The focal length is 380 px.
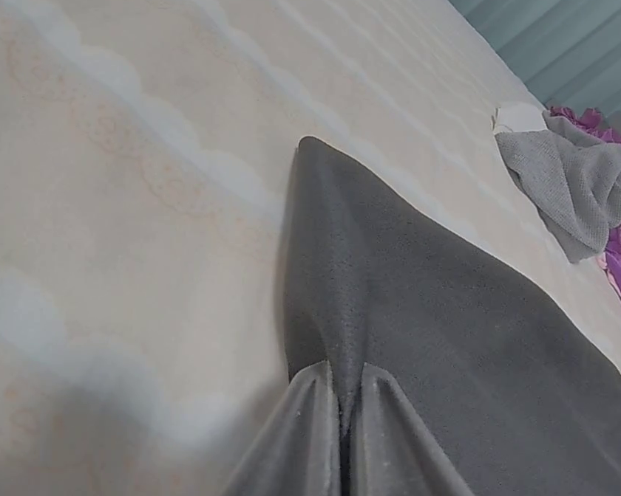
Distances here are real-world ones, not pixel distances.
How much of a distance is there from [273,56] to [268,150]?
67mm

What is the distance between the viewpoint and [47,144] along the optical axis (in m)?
0.092

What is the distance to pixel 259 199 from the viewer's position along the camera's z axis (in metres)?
0.134

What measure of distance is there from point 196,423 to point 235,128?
102 mm

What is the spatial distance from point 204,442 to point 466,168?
0.865 feet

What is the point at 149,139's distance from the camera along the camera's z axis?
115 millimetres

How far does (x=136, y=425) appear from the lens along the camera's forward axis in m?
0.081

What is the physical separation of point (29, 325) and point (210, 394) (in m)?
0.045

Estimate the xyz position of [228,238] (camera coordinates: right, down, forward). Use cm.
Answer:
(-2.6, -0.3, 12.0)

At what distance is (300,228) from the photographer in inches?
5.25

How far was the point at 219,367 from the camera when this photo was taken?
0.100 m

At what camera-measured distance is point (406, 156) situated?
22.1cm

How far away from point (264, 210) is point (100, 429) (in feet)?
0.274

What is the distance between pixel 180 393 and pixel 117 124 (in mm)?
80

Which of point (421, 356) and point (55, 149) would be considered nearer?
point (55, 149)

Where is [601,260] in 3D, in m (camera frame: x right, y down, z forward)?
(0.429, 0.034, 0.483)

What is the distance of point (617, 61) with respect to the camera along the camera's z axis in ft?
3.855

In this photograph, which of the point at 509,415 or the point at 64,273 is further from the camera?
the point at 509,415

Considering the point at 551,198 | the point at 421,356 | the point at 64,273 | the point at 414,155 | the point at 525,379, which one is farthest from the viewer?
the point at 551,198

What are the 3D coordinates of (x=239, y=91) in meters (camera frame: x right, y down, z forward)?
(-0.031, -0.065, 0.152)

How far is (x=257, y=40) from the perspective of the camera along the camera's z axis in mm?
178

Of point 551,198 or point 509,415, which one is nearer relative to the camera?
point 509,415

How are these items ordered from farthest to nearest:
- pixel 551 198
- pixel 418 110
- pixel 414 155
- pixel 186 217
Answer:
pixel 551 198
pixel 418 110
pixel 414 155
pixel 186 217
